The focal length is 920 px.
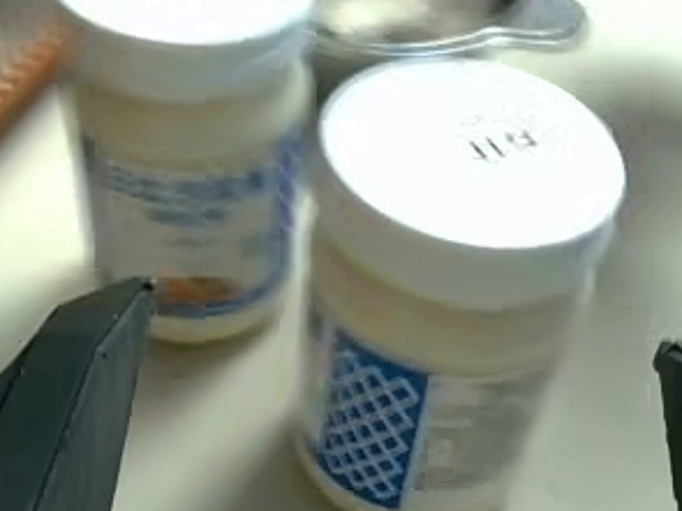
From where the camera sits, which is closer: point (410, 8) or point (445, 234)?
point (445, 234)

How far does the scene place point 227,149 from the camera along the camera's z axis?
19.8 centimetres

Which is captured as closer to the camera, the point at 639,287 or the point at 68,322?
the point at 68,322

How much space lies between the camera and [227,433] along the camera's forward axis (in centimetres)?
21.4

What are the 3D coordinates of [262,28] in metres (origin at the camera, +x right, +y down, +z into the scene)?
(-0.016, -0.046, 0.186)

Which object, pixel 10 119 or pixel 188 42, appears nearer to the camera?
pixel 188 42

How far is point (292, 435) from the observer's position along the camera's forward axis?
0.700 ft

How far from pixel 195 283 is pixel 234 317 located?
0.02 meters

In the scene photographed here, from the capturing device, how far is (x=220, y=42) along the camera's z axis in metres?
0.18

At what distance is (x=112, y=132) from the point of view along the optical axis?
0.20m

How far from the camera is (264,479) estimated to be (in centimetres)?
20.3

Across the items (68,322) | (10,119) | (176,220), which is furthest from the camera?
(10,119)

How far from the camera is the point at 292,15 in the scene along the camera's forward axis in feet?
0.63

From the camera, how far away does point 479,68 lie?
183 millimetres

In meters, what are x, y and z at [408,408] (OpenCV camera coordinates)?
(0.013, 0.029, 0.171)

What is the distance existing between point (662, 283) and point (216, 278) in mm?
133

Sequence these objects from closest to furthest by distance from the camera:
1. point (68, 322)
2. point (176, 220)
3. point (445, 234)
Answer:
point (68, 322)
point (445, 234)
point (176, 220)

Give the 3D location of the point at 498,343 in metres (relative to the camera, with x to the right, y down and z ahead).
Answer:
(0.028, 0.016, 0.162)

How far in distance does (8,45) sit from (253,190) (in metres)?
0.12

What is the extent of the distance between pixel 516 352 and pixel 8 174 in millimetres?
189

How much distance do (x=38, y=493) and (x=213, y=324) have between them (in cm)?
16.2

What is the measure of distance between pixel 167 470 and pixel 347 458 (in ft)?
0.15

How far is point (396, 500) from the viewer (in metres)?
0.19
